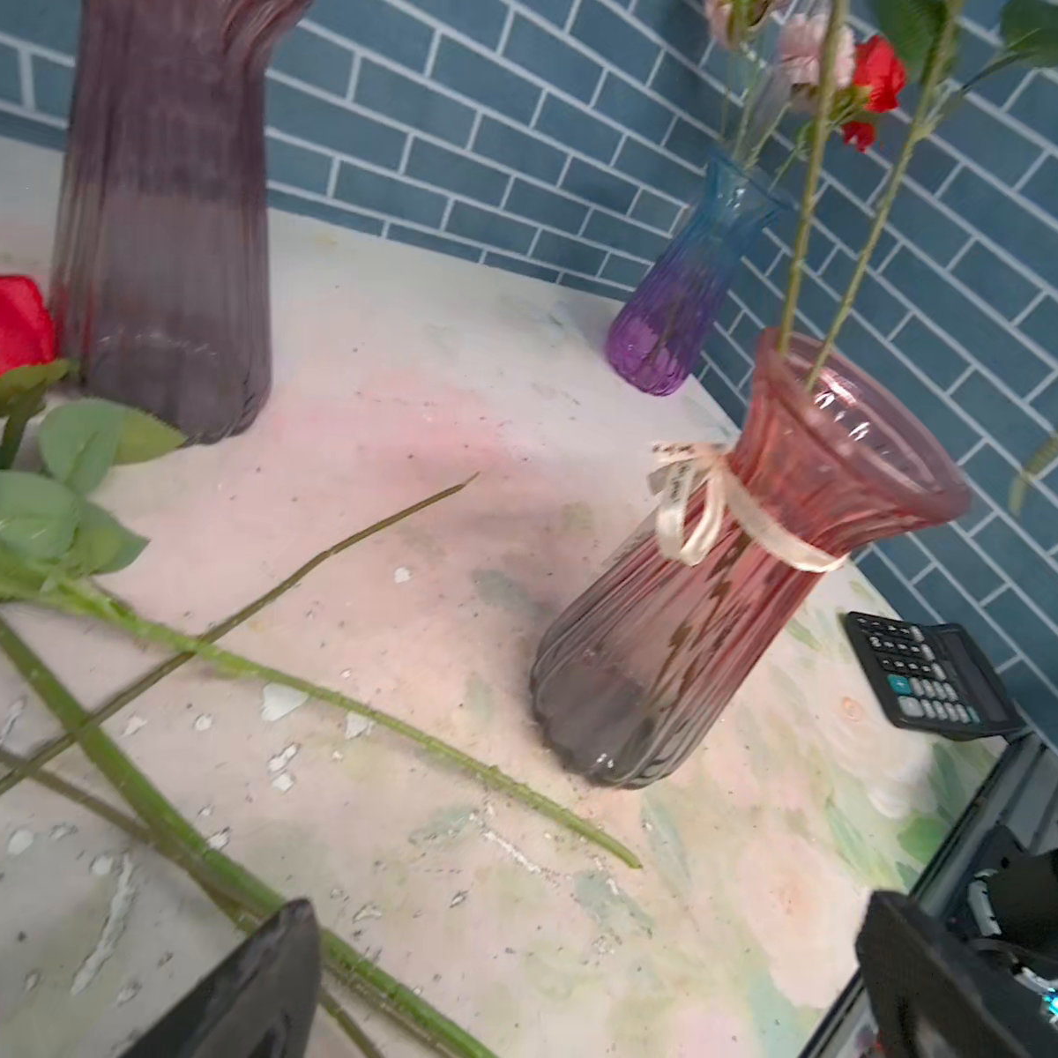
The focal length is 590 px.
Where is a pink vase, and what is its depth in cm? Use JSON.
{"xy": [689, 622], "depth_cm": 26.6}
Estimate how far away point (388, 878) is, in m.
0.253
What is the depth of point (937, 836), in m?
0.461
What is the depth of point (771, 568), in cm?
24.3
